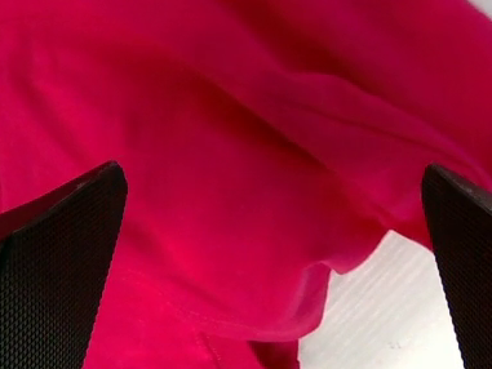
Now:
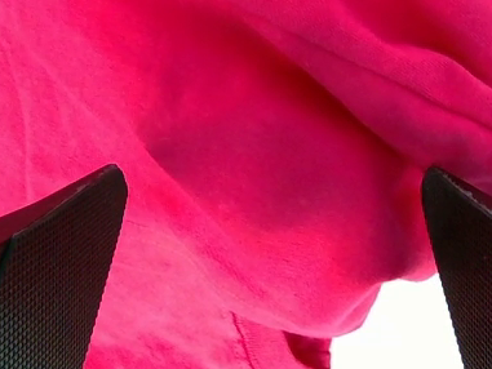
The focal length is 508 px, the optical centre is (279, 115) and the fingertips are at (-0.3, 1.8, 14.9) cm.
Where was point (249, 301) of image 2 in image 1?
[215, 316]
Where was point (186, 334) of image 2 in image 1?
[163, 365]
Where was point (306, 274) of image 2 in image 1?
[261, 282]
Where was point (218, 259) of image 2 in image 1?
[183, 283]
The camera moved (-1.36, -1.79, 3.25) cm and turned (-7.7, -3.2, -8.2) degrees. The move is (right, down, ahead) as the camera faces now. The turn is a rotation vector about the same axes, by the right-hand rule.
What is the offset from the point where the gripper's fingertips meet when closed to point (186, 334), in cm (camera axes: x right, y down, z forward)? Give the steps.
Match in image 1: (163, 365)
Lens distortion: small
Corrected for the turn = (163, 365) rotated by (7.7, 3.2, 8.2) degrees = (170, 267)
Shift in y = 267 - 334 = -67 px
Pixels from centre = 267 - 115 = 152 px
Depth = (focal length · move down - pixels from centre · move ahead) / shift = (508 · (-1.79) - 152 · 3.25) / (-67) = (-909.32 - 494) / (-67) = -1403.32 / (-67) = 20.9 cm
Right of the camera = (x - centre x) · depth / focal length = (186 - 279) · 20.9 / 508 = -3.8 cm
Down from the camera = (y - centre y) · depth / focal length = (334 - 115) · 20.9 / 508 = 9.0 cm
Offset = (right, down, depth) - fingertips = (-3.8, 9.0, 20.9) - (-0.3, 1.8, 14.9) = (-3.5, 7.2, 6.0) cm
Between the fingers? no
